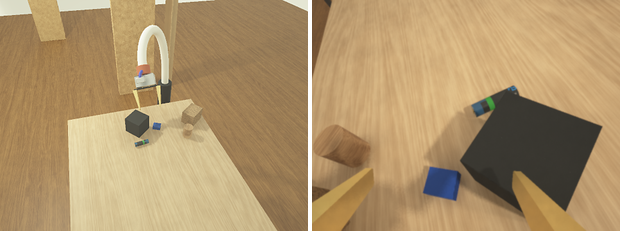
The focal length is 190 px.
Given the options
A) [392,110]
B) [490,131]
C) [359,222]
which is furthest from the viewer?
[392,110]

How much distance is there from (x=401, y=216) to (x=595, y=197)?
0.231 m

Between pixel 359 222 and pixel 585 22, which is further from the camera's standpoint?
pixel 585 22

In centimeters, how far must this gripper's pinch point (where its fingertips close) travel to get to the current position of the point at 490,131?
6.7

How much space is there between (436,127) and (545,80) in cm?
18.5

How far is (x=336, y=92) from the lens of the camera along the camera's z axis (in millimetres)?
391

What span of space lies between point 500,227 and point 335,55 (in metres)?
0.539

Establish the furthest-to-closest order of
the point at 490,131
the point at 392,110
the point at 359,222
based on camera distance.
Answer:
the point at 392,110, the point at 359,222, the point at 490,131

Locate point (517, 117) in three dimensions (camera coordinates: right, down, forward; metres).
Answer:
(0.048, 0.002, 0.179)

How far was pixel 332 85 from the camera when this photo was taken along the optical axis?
0.406 metres

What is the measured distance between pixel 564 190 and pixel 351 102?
38.8cm

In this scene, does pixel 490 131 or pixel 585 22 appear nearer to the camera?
pixel 490 131

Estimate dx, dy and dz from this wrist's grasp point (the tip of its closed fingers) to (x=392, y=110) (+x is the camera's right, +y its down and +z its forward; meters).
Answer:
(-0.119, -0.054, 0.201)

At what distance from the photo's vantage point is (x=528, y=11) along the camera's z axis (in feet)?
1.282

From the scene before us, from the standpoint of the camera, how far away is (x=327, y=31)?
0.546m

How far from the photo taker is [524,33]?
36.1cm

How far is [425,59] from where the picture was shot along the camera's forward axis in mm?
383

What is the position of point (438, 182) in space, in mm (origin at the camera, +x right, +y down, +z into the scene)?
(-34, 84, 231)

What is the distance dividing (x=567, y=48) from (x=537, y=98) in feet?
0.363

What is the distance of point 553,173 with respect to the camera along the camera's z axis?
0.490 feet

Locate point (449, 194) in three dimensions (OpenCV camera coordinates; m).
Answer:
(-0.021, 0.094, 0.222)

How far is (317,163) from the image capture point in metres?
0.307

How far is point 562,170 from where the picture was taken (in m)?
0.149

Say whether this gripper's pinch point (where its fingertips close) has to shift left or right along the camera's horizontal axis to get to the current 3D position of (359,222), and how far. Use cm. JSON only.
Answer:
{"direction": "left", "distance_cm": 12.7}

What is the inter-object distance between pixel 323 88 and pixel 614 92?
550 millimetres
